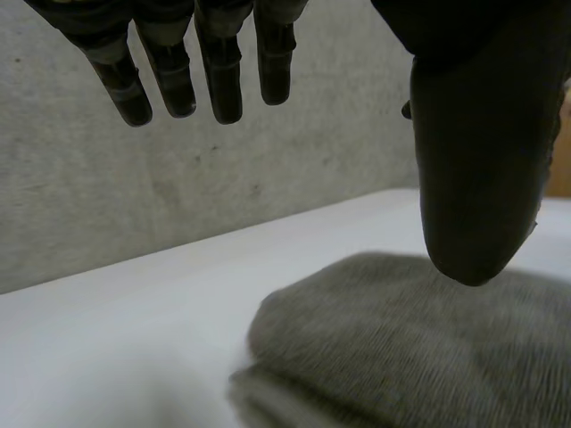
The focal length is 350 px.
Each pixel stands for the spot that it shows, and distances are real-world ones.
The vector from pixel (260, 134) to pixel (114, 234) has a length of 0.336 m.
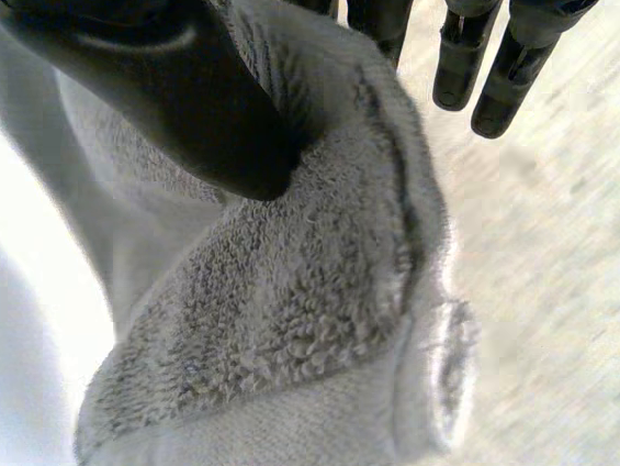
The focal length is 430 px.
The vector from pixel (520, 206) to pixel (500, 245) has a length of 0.056 m.
